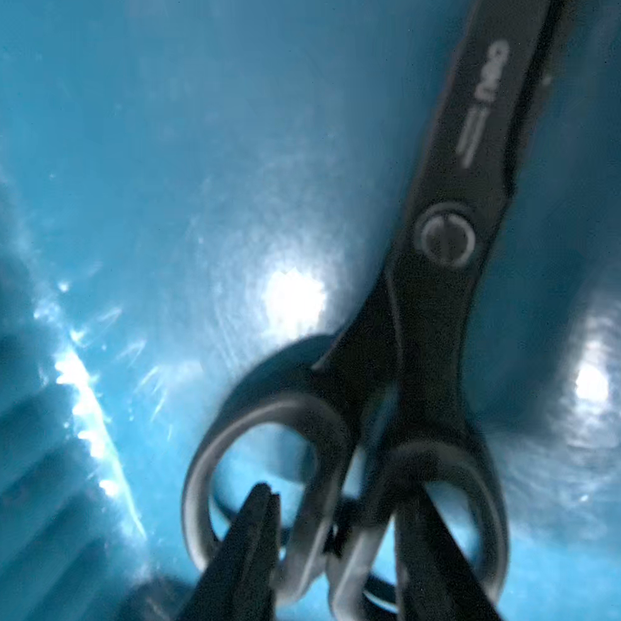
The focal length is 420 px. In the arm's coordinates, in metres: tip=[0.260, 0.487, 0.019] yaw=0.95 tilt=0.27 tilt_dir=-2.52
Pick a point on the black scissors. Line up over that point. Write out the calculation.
Black scissors: at (403, 338)
Where the gripper would land: (313, 510)
Gap right in the image ≈ 0.016 m
Gap up in the image ≈ 0.043 m
Image right, in the arm's axes = (cos(yaw), sin(yaw)) = (cos(0.95), sin(0.95)) = (0.582, 0.813)
Image up, in the arm's axes = (-sin(yaw), cos(yaw)) = (-0.813, 0.582)
Move = gap right × image right + gap up × image up = 0.016 × (0.582, 0.813) + 0.043 × (-0.813, 0.582) = (-0.026, 0.038) m
Goal = tip + move = (0.260, 0.487) + (-0.026, 0.038) = (0.234, 0.525) m
Distance to move = √((-0.026)² + 0.038²) = 0.046 m
Lined up to begin with (within 0.02 m)? 0.046 ≥ 0.02, so no
